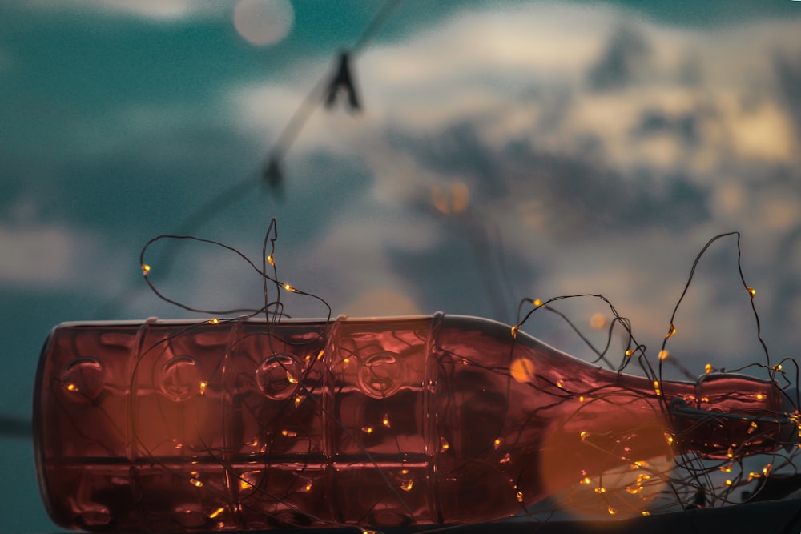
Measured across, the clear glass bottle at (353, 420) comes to 7.4cm.
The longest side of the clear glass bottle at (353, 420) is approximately 27.5cm.
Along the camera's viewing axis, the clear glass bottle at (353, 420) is 40.9cm out.
